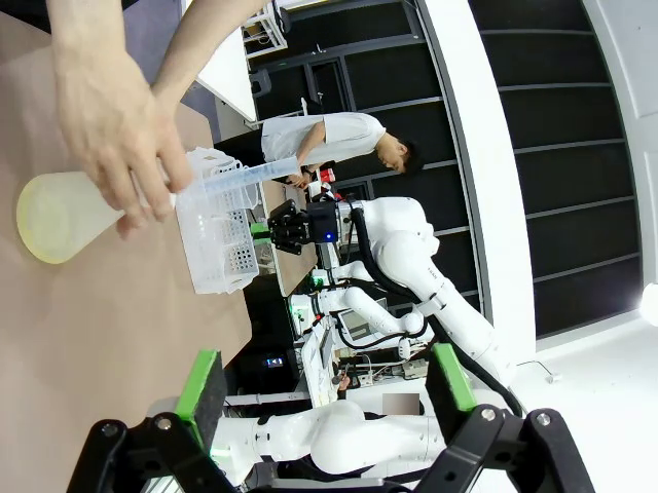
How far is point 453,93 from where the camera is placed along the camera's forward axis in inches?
163.96

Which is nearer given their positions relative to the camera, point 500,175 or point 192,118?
point 192,118

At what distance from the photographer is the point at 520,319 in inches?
167.65

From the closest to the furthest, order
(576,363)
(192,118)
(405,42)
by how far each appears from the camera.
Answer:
(192,118) → (576,363) → (405,42)

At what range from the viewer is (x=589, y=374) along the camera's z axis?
344.4cm

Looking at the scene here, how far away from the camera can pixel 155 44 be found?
2.30 m

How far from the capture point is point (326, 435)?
702mm

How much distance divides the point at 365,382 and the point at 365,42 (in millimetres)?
4553

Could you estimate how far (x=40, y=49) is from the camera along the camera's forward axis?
0.32 metres

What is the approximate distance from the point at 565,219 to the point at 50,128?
502.2 centimetres

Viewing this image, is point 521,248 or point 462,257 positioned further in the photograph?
point 462,257

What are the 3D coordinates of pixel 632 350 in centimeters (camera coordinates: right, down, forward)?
(381.7, 121.4, 342.4)

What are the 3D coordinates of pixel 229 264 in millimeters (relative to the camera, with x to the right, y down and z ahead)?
(-235, 25, 873)

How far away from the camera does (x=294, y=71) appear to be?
4596mm

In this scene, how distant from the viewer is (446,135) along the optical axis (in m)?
4.47

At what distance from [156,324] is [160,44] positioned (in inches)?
108.40

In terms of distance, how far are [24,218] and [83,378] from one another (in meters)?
0.20

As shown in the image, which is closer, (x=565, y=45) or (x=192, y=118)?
(x=192, y=118)

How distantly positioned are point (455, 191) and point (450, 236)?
22.87 inches

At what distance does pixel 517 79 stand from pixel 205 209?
4775 millimetres

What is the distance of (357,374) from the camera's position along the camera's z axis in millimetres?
4569

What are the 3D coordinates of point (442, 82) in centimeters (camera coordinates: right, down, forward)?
(149.2, -222.8, 434.0)

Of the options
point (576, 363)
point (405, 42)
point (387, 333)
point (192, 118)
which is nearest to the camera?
point (192, 118)
